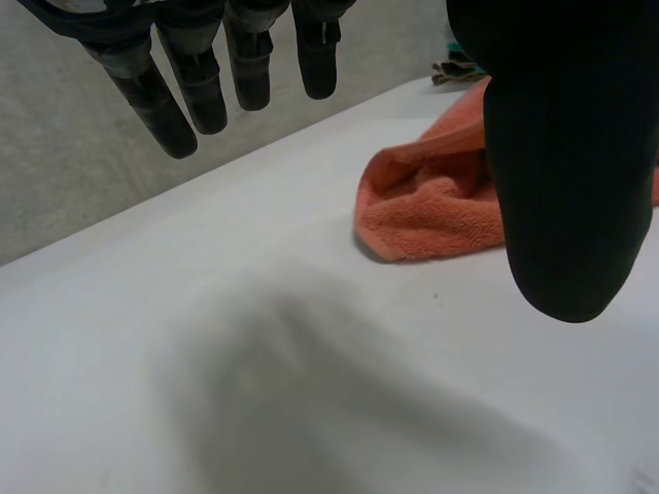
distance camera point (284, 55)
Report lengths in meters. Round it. 0.71 meters
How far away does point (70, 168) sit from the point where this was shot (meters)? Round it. 0.55 meters
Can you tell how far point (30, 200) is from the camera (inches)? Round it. 21 inches
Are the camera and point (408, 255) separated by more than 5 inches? yes
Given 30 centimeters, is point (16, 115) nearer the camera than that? no
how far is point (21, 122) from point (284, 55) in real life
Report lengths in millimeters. 418 millimeters
